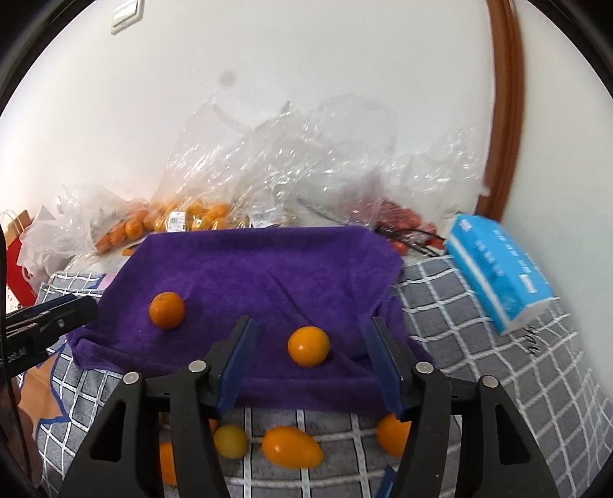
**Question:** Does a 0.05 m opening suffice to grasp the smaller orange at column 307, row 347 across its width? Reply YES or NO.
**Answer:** YES

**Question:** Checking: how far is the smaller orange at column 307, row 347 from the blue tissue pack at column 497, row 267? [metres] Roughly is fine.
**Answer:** approximately 0.21 m

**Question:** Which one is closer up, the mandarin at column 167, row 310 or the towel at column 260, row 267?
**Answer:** the mandarin

